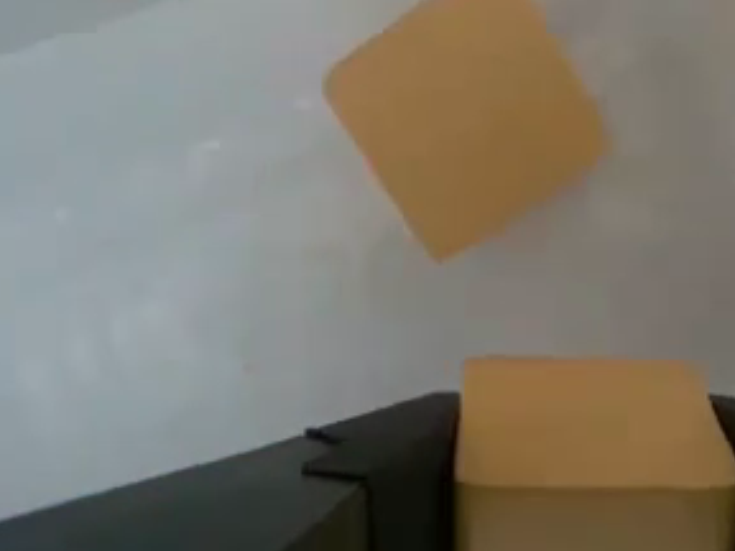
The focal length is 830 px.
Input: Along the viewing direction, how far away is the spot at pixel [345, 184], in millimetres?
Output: 147 mm
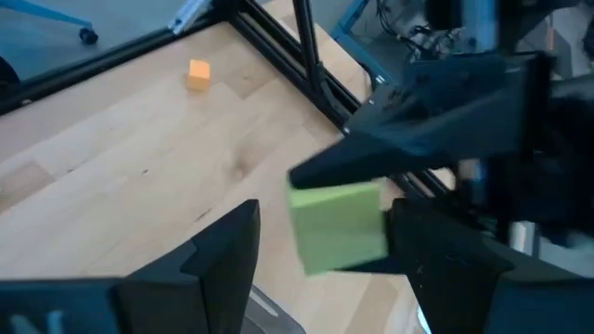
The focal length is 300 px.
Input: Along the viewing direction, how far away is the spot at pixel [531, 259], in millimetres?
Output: 63 mm
